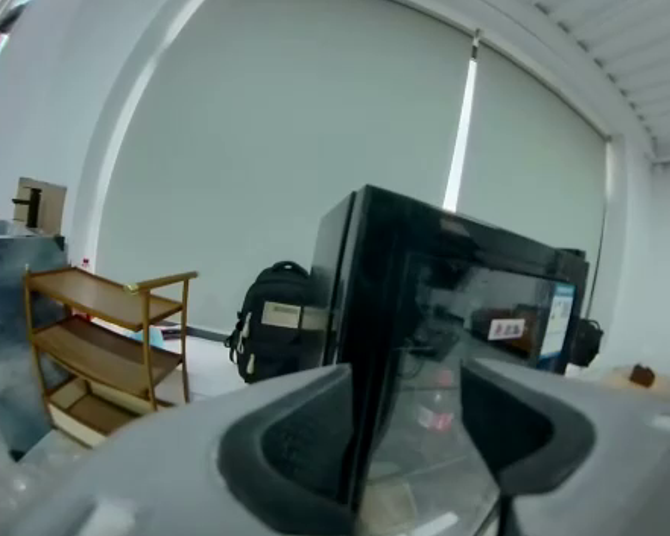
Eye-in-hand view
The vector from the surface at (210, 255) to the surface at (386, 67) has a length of 1.258 meters.
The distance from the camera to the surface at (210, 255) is 1.018 meters.
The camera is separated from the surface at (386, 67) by 0.933 meters.
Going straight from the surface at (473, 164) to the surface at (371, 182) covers 0.596 meters.
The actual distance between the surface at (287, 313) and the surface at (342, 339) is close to 0.702 meters.
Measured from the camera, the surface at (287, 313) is 0.842 meters away.
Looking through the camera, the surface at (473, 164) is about 1.021 meters away.
